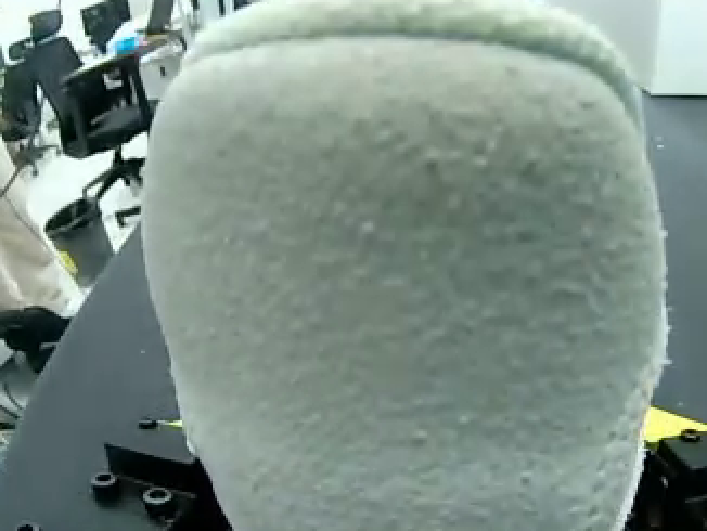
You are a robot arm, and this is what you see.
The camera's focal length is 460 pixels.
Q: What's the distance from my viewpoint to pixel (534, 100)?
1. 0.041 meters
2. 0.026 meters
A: 1. 0.041 meters
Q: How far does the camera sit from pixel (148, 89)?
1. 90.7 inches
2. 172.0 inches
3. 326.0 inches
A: 1. 90.7 inches
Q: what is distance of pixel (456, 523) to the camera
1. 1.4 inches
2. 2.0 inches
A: 2. 2.0 inches
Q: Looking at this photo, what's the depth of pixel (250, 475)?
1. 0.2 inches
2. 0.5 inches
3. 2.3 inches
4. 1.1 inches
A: 3. 2.3 inches
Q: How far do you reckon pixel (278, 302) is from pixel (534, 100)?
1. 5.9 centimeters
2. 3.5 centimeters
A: 2. 3.5 centimeters
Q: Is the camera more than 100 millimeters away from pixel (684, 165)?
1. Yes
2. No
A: 1. Yes
